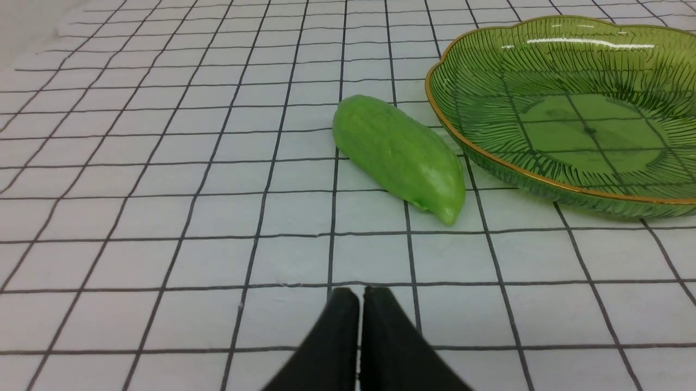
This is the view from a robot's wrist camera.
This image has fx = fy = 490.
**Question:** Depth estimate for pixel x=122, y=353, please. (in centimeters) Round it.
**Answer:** 25 centimetres.

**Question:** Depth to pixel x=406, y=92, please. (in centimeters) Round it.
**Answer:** 43 centimetres.

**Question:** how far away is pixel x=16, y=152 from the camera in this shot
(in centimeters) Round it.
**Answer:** 38 centimetres.

